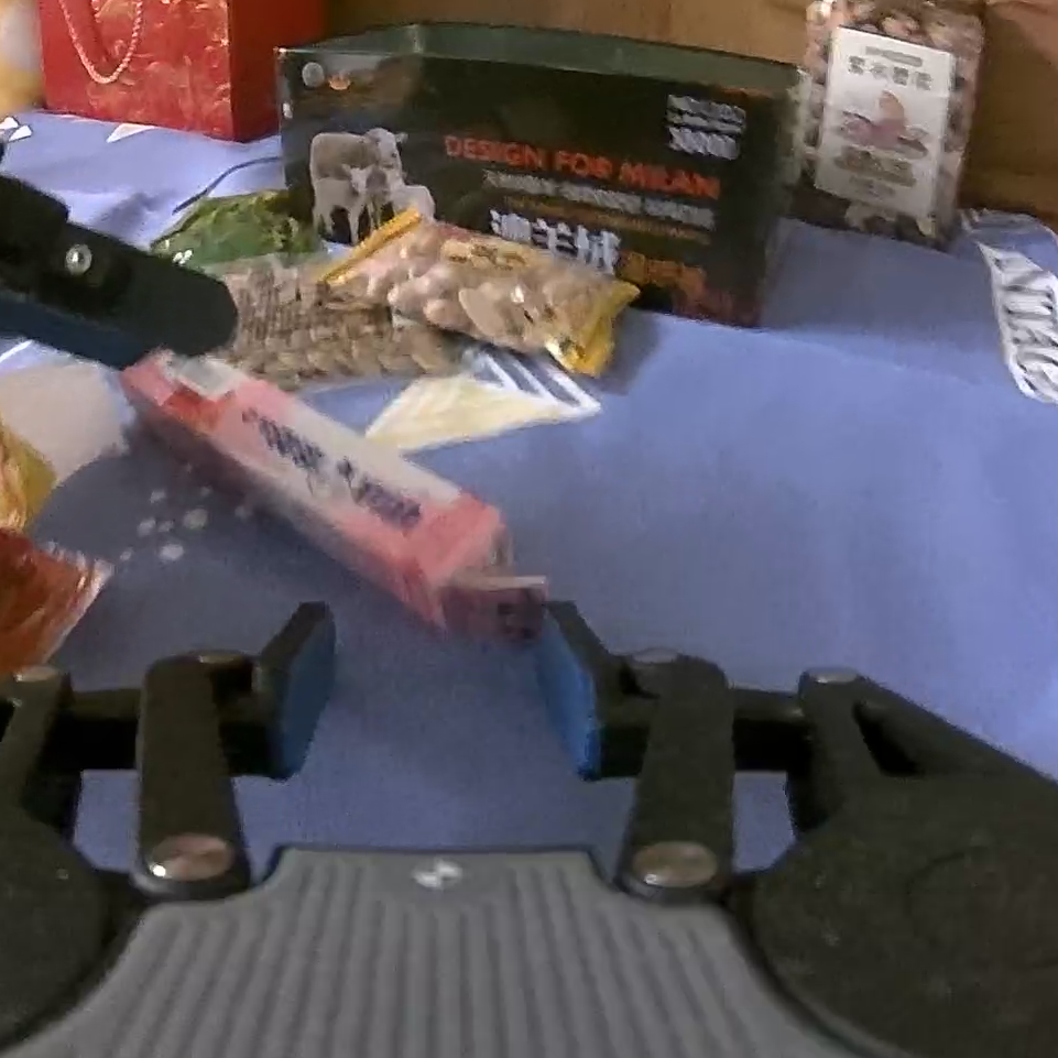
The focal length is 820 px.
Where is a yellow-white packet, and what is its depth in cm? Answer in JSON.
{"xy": [3, 437], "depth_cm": 17.9}
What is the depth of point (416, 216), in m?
0.296
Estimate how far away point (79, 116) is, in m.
0.533
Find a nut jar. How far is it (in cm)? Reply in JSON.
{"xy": [890, 96], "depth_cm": 33.0}
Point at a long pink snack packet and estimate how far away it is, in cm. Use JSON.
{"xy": [345, 492], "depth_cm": 17.5}
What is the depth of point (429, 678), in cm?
15.9
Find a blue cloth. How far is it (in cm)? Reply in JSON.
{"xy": [895, 514], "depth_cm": 18.8}
